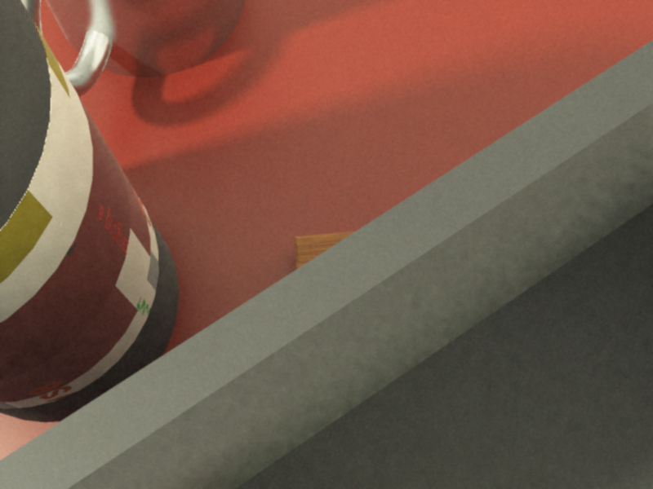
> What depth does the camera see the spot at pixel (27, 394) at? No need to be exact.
10 in, roughly.
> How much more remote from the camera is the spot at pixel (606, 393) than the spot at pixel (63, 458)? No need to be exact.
Roughly 7 in.
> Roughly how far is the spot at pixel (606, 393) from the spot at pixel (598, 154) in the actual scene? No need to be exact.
6 in or so.
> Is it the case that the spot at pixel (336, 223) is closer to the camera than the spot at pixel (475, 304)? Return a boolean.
false
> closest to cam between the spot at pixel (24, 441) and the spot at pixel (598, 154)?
It looks like the spot at pixel (598, 154) is nearer.
